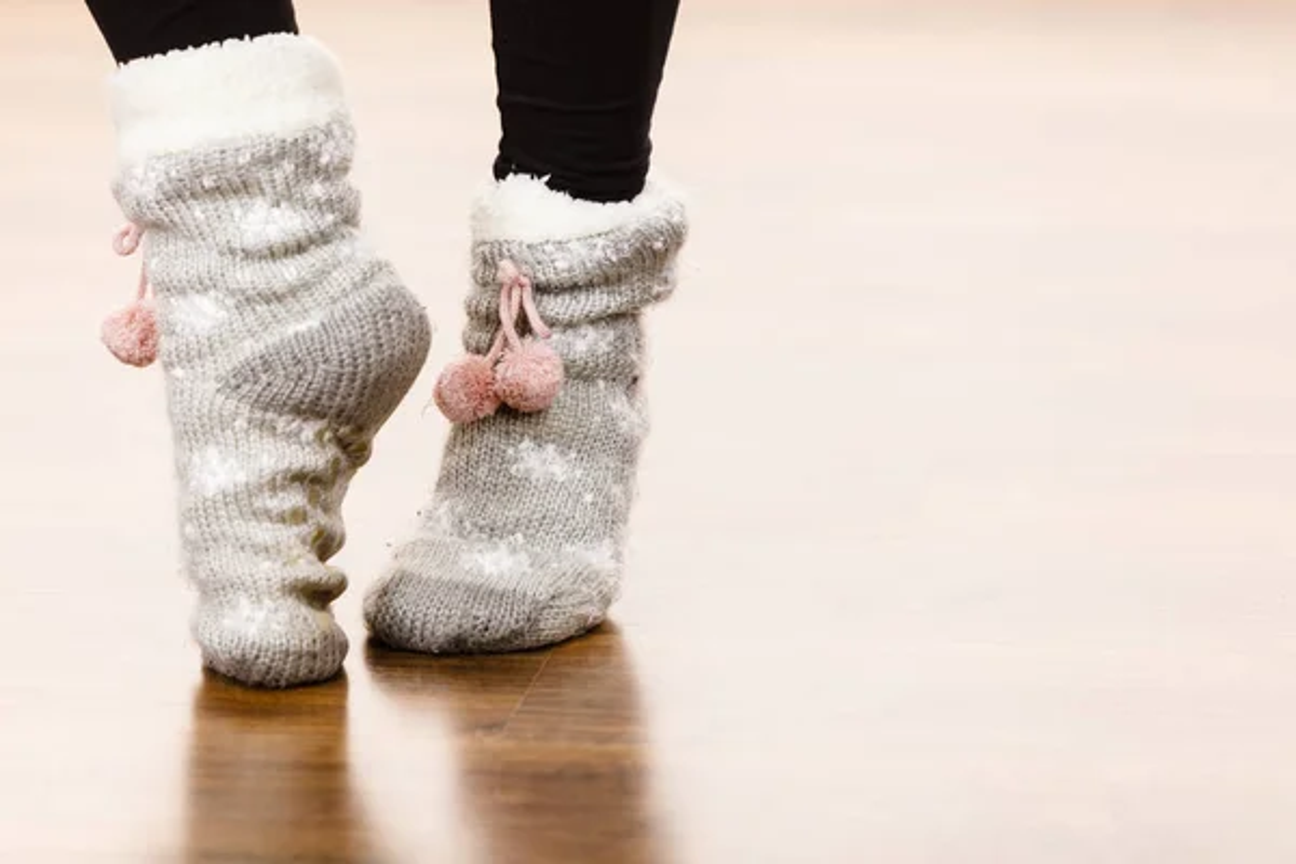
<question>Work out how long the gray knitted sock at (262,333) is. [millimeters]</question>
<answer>~364 mm.</answer>
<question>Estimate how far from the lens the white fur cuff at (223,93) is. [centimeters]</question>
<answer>~212.4 cm.</answer>
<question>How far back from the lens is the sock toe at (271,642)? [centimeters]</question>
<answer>~210.8 cm.</answer>
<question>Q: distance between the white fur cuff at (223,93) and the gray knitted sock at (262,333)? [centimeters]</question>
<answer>~13.8 cm.</answer>
